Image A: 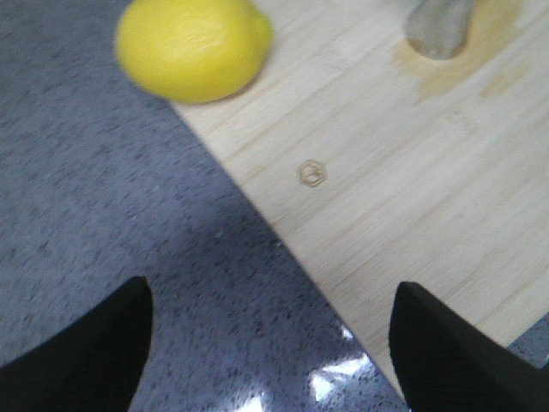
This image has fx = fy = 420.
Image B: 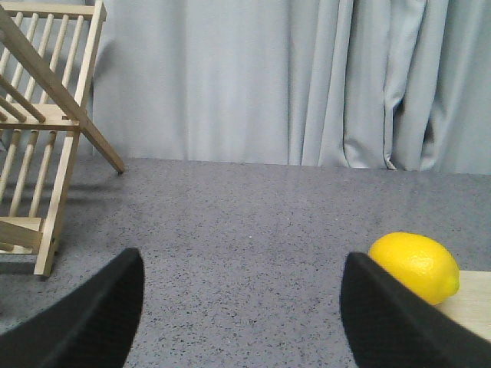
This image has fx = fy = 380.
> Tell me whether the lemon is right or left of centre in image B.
right
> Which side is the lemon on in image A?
left
